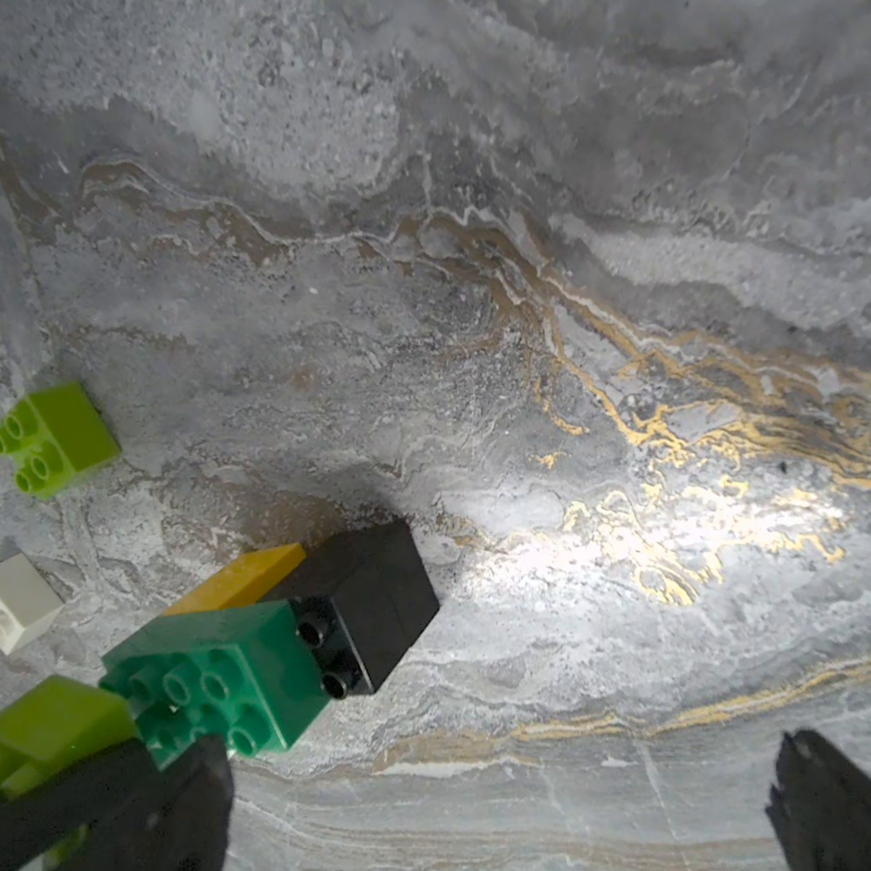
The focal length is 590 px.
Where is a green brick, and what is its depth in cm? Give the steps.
Position in the image: (52, 436)
Edges: (15, 464), (95, 410)
Apparent size = sqrt((95 - 15)**2 + (464 - 410)**2) = 97 px
Real size ~ 3.5 cm
Distance from the camera = focal length * real size / apparent size = 590 * 3.5 / 97 = 21.3 cm
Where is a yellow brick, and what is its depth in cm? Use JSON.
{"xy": [233, 589], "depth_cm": 18.8}
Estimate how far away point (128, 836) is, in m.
0.072
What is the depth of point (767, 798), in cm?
17.2
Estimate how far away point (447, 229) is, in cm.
15.2
